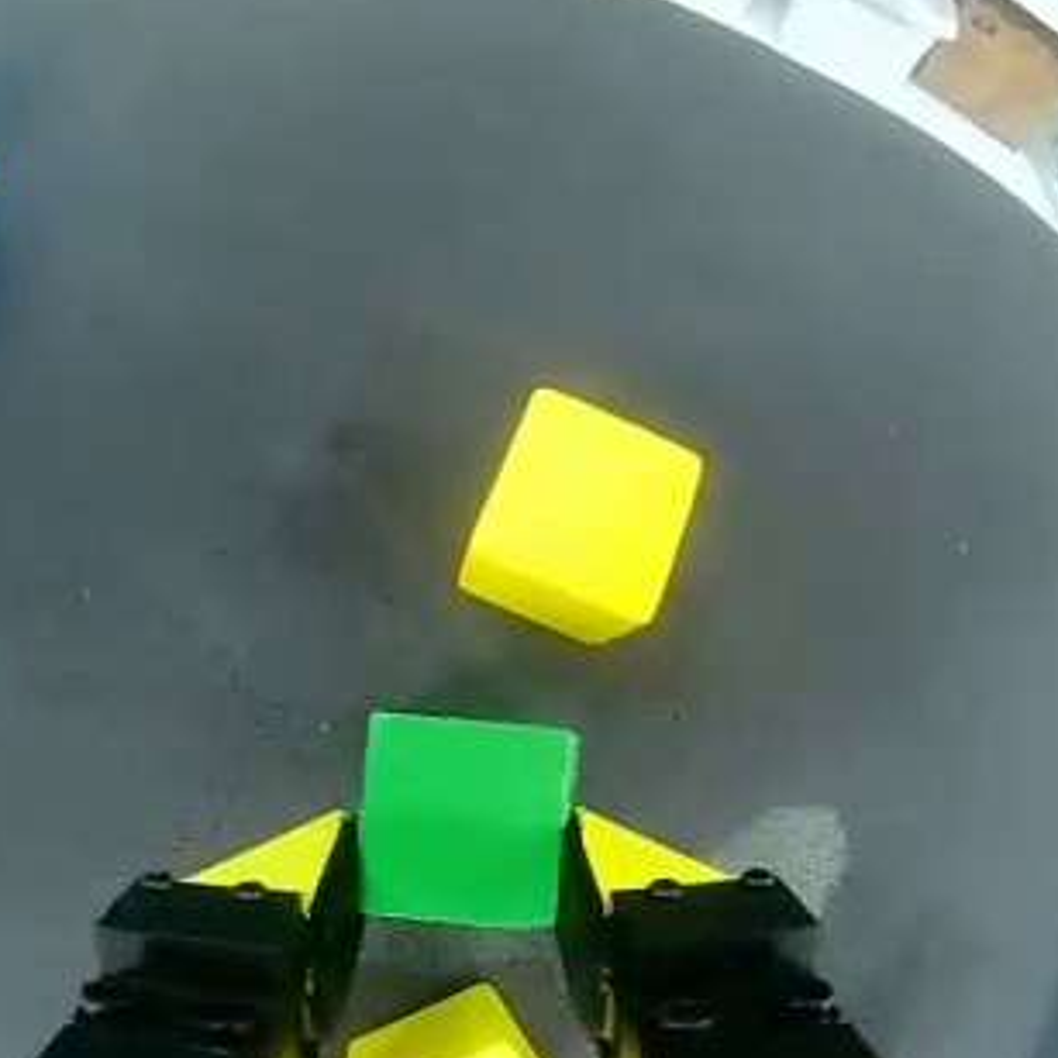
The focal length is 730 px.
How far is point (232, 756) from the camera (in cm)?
12.3
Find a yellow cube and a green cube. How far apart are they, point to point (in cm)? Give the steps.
Yellow cube: pixel (584, 518), depth ≈ 10.7 cm
Green cube: pixel (470, 815), depth ≈ 9.9 cm
Difference across the image ≈ 4.6 cm
Depth difference = 10.7 - 9.9 = 0.8 cm
Straight-line distance = √(difference across the image² + depth difference²) = √(4.6² + 0.8²) = 4.7 cm
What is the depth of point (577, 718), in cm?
12.9
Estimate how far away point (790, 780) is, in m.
0.129
